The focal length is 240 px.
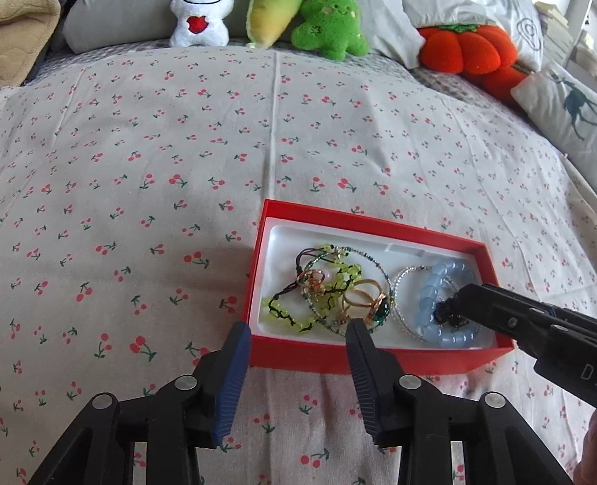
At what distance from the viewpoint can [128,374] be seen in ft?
0.467

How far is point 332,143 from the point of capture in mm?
314

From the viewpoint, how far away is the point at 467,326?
17.1 cm

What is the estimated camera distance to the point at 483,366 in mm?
186

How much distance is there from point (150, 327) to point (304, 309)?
0.101 meters

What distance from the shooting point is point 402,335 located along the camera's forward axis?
16.5 cm

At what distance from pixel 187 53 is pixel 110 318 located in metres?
0.372

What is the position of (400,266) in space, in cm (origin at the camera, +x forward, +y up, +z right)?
(19.4, -1.6, 7.2)

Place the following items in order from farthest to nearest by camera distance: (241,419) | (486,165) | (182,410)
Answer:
(486,165)
(241,419)
(182,410)

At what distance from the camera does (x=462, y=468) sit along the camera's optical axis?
0.442ft

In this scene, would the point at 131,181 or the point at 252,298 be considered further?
the point at 131,181

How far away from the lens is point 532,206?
0.344 meters

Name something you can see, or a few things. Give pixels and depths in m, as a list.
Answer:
- jewelry (335,293): 0.167 m

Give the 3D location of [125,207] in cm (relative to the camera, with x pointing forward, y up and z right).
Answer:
(21.8, 3.1, -15.1)

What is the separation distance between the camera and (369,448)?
146 millimetres

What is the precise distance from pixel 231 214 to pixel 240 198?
20 mm

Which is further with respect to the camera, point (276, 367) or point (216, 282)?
point (216, 282)

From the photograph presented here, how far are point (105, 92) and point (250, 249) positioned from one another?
0.317 m
